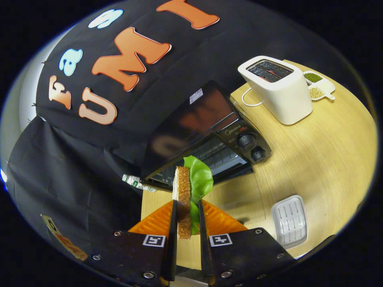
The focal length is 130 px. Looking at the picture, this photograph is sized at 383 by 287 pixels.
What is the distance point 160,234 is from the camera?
0.226 feet

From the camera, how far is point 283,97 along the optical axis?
0.688ft

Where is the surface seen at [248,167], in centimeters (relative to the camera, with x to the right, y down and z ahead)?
(14.5, 6.8, 30.5)

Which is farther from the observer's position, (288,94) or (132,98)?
(132,98)

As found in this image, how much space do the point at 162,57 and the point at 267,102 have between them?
48.0 centimetres

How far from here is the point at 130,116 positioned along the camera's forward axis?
711 millimetres

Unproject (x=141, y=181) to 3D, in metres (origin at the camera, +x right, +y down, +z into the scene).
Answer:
(-0.139, 0.121, 0.331)

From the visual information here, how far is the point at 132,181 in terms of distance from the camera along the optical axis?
512 millimetres

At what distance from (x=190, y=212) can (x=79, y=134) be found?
116.2cm

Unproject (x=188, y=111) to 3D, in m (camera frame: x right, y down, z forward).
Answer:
(-0.008, -0.096, 0.334)

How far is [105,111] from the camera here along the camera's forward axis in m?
0.664

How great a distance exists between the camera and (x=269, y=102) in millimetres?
271

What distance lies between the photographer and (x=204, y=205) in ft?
0.400

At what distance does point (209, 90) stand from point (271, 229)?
0.425 meters

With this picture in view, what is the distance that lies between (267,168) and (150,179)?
31.8 cm

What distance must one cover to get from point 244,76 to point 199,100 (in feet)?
0.588

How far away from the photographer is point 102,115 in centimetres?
68.4

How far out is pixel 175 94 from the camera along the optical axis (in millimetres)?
618

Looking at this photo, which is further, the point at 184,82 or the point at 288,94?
the point at 184,82

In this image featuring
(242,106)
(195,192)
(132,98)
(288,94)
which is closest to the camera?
(195,192)

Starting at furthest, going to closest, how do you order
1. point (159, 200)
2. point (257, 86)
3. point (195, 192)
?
point (159, 200), point (257, 86), point (195, 192)

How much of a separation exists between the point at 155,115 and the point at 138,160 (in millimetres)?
560

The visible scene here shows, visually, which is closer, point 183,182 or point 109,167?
point 183,182
